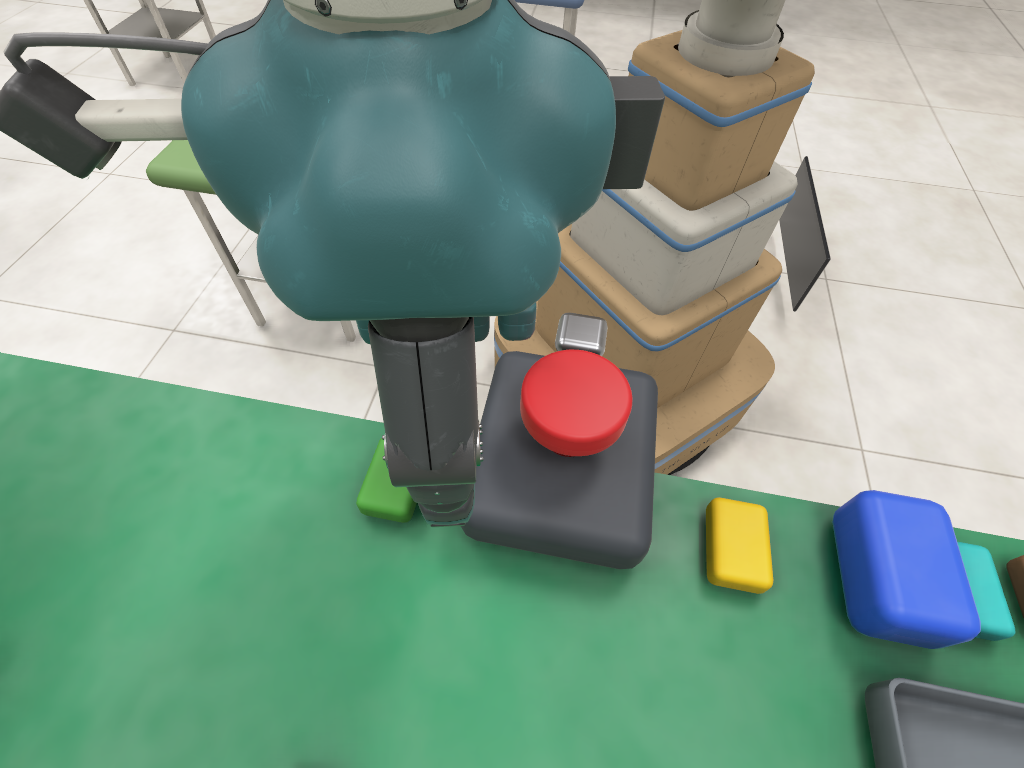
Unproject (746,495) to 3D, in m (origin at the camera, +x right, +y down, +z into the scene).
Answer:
(0.179, 0.085, 0.409)

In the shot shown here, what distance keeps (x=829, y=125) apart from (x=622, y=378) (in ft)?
7.943

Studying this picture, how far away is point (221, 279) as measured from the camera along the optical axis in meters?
1.575

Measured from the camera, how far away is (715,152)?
70.9cm

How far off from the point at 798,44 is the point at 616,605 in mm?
3143

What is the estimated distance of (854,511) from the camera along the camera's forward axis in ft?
1.196

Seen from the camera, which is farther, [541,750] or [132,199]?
[132,199]

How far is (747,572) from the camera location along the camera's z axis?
1.161 feet

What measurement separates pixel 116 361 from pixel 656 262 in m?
1.380

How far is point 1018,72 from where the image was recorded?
8.113 ft

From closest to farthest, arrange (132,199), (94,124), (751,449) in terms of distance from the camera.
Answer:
(94,124) < (751,449) < (132,199)

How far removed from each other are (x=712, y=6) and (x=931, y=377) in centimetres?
125.0

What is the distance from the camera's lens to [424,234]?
0.131 m

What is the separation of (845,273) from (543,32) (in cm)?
184.2

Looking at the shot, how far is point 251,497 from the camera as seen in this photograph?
0.399 metres

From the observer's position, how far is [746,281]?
944mm

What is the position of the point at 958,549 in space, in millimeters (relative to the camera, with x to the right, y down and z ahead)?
(284, 105, 341)

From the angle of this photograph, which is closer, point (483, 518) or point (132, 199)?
point (483, 518)

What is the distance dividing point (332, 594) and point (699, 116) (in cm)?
68.9

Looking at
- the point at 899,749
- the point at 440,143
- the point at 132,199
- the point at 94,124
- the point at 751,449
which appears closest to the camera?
the point at 440,143

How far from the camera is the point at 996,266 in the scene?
1693 millimetres

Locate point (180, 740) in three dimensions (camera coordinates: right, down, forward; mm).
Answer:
(-193, 207, 312)

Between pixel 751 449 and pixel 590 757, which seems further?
pixel 751 449
